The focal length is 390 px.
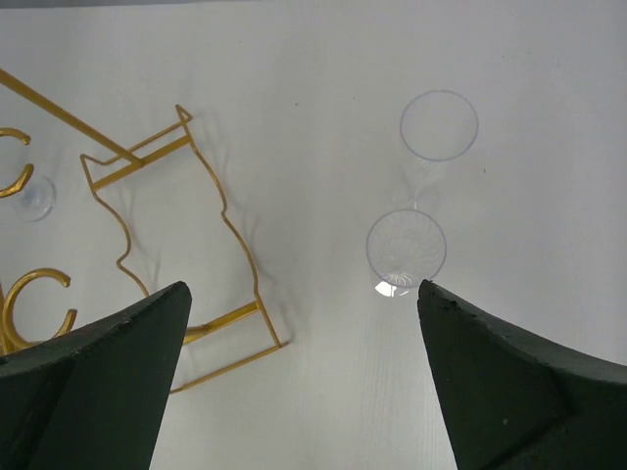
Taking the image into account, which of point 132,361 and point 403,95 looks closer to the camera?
point 132,361

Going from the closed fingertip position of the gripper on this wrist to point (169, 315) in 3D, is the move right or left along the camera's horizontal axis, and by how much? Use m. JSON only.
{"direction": "left", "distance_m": 0.043}

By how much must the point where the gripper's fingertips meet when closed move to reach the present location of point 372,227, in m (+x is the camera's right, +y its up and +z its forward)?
(0.077, 0.033, 0.324)

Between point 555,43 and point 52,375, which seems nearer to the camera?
point 52,375

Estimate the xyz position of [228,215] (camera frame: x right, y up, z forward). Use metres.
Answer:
(-0.112, 0.030, 0.509)

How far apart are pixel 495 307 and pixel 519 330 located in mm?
374

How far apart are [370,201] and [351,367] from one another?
7.98 inches

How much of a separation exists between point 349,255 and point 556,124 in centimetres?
29.5

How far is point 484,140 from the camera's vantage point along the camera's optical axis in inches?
18.45

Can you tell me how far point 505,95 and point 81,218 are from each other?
1.952 ft

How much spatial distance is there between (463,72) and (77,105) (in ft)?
1.844

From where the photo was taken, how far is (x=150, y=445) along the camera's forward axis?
11.3 cm

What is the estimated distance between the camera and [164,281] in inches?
20.03

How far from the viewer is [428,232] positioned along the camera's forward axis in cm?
46.2

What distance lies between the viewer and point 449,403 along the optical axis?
0.118m

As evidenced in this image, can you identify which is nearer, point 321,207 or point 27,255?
point 321,207

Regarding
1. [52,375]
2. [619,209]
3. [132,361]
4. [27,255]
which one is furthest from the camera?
[27,255]

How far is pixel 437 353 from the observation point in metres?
0.129

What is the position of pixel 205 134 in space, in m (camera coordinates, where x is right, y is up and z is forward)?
(-0.151, 0.145, 0.536)

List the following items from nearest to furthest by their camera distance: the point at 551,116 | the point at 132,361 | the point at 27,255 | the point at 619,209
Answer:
the point at 132,361 → the point at 619,209 → the point at 551,116 → the point at 27,255

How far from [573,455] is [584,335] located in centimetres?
43.6

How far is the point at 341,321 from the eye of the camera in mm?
462

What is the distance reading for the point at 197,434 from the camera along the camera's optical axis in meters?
0.467

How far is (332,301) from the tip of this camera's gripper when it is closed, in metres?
0.325

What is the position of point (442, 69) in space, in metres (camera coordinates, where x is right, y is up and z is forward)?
(0.167, 0.219, 0.494)

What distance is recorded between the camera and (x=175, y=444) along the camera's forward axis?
18.48 inches

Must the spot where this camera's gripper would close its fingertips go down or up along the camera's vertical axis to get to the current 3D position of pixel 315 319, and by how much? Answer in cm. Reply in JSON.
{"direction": "down", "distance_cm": 7.9}
